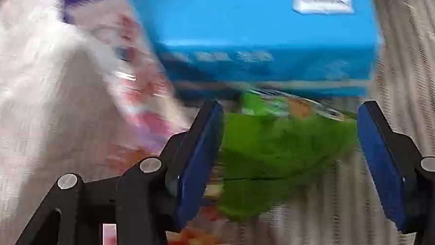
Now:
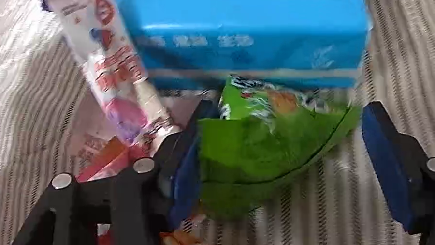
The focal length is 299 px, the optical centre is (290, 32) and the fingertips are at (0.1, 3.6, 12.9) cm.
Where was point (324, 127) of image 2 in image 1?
[337, 132]
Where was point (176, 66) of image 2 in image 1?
[200, 80]
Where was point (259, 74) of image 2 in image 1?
[277, 85]
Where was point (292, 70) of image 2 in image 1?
[308, 82]
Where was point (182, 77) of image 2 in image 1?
[204, 89]
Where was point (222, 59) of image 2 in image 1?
[241, 72]
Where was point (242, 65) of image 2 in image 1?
[261, 77]
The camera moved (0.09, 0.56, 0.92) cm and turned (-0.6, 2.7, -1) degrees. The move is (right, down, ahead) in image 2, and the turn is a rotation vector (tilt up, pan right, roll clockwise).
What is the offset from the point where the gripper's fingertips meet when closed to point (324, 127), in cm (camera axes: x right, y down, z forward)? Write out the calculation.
Match in image 1: (337, 132)
Lens distortion: small
Corrected for the turn = (337, 132) rotated by (0.6, -2.7, 1) degrees = (321, 129)
Shift in x = 321 − 324 = -3 px, too small to triangulate
Estimated depth ≈ 12.3 cm
Right of the camera ≈ 1.5 cm
Down from the camera ≈ 4.1 cm
Offset = (right, down, depth) − fingertips = (1.5, 4.1, 12.3) − (0.1, 3.6, 12.9) = (1.4, 0.5, -0.6) cm
Between the fingers? yes
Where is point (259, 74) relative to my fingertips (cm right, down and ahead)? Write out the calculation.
Match in image 1: (277, 85)
Lens distortion: small
Corrected for the turn = (277, 85) rotated by (0.6, -2.7, 1) degrees = (262, 82)
Shift in y = 82 − 74 = 8 px, too small to triangulate
Estimated depth ≈ 14.4 cm
Right of the camera = (x − centre x) × depth ÷ focal length = (259 − 290) × 14.4 ÷ 299 = -1.5 cm
Down from the camera = (y − centre y) × depth ÷ focal length = (74 − 32) × 14.4 ÷ 299 = 2.0 cm
Offset = (right, down, depth) − fingertips = (-1.5, 2.0, 14.4) − (0.1, 3.6, 12.9) = (-1.6, -1.6, 1.5) cm
Between the fingers? no
